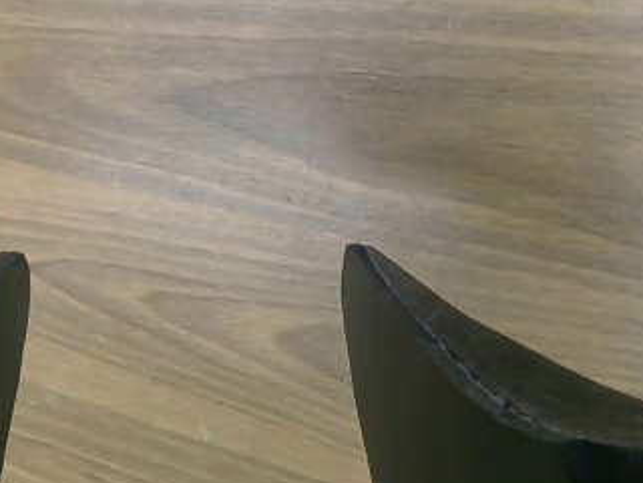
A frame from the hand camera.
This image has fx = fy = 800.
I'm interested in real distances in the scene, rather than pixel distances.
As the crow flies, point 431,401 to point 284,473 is 6.6 in.
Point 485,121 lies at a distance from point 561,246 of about 1.4 in.
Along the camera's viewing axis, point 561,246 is 8.0 in out.
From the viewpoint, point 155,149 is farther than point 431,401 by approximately 5.3 in.
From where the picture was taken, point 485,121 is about 7.8 in away.
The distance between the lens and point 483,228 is 8.2 in.
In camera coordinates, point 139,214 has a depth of 9.4 in.
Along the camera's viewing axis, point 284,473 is 9.9 in out.
